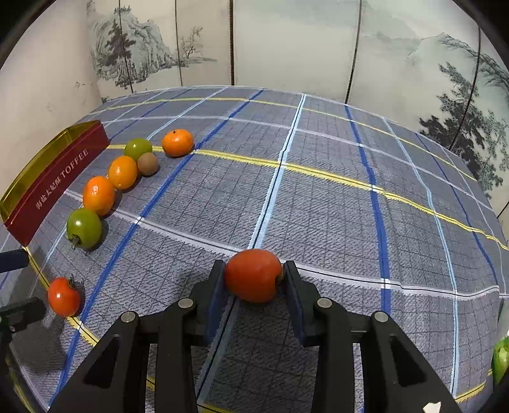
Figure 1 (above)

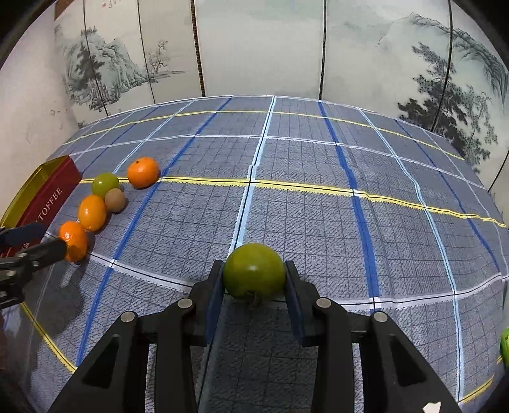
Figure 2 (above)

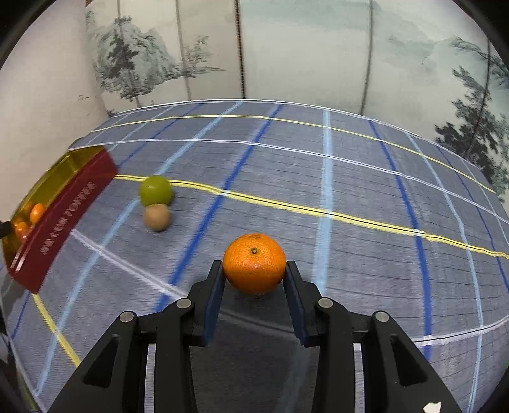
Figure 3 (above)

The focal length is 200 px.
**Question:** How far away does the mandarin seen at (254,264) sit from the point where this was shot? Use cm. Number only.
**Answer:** 10.5

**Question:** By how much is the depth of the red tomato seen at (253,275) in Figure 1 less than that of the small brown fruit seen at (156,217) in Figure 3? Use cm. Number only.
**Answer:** 5.9

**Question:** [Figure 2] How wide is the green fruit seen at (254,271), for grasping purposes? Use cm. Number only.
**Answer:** 3.4

